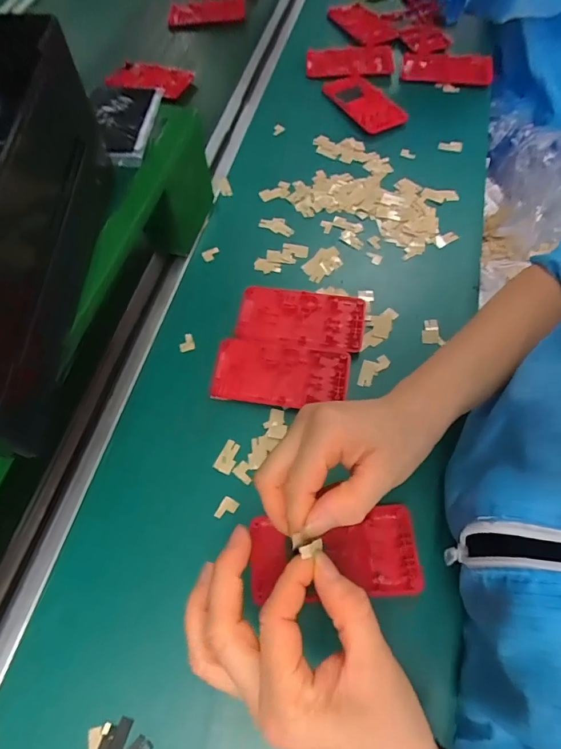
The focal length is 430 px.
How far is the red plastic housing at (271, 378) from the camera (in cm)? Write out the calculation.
Edge pixels: (214, 367), (347, 386)
Actual size ≈ 12.3 cm
Size in pixels = sqrt((347 - 214)^2 + (386 - 367)^2) = 134 px
Distance from the camera = focal length * actual size / size in pixels = 430 * 12.3 / 134 = 39.5 cm
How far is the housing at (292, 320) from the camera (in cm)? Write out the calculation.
Edge pixels: (239, 311), (364, 327)
Actual size ≈ 12.4 cm
Size in pixels = sqrt((364 - 239)^2 + (327 - 311)^2) = 126 px
Distance from the camera = focal length * actual size / size in pixels = 430 * 12.4 / 126 = 42.3 cm
